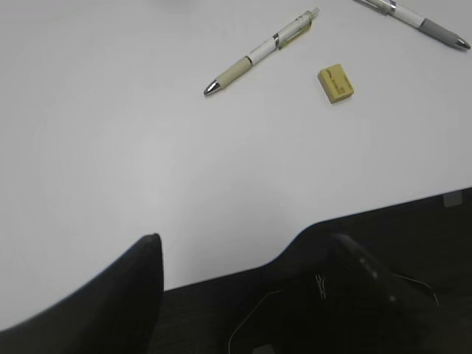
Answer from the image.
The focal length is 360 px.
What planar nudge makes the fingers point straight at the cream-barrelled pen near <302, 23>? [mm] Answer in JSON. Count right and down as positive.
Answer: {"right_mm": 61, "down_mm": -75}
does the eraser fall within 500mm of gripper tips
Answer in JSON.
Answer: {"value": true}
